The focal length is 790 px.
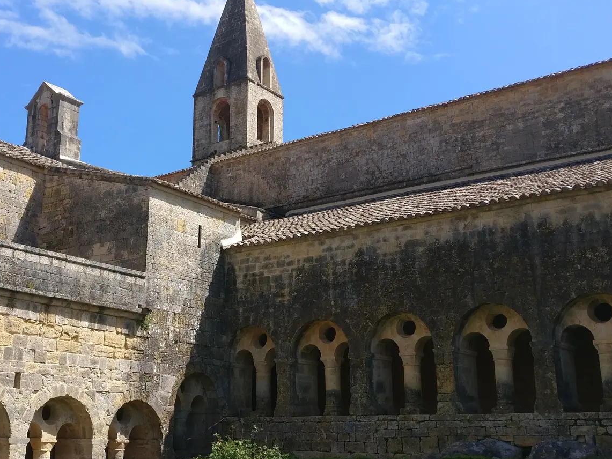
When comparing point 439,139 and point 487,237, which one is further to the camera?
point 439,139

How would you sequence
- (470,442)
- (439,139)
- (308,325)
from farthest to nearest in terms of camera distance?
(439,139)
(308,325)
(470,442)

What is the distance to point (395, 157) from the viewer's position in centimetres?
2202

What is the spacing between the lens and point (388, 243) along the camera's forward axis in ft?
53.6

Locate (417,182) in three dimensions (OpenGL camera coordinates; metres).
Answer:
(2.93, 1.26, -21.24)

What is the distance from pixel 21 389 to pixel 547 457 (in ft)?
29.0

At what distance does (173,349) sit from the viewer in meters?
16.6

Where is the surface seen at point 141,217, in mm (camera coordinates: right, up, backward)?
(-3497, 245, -16572)

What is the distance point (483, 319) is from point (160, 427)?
22.2 ft

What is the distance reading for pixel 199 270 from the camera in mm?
17712

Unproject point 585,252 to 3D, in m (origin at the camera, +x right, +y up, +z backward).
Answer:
(4.81, -0.40, -14.16)

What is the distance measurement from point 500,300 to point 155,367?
693 cm

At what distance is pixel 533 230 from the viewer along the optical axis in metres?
14.7

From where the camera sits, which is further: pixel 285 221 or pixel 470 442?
pixel 285 221

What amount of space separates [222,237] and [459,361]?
6353 millimetres

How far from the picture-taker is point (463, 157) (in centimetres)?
2090

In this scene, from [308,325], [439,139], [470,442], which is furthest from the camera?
[439,139]

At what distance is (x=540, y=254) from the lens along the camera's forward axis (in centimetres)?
1460

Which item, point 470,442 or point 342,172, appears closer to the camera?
point 470,442

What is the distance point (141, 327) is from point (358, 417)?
474 cm

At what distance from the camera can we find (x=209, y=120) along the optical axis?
3102 cm

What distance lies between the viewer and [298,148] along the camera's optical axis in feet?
78.2

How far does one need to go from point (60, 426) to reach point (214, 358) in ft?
13.2
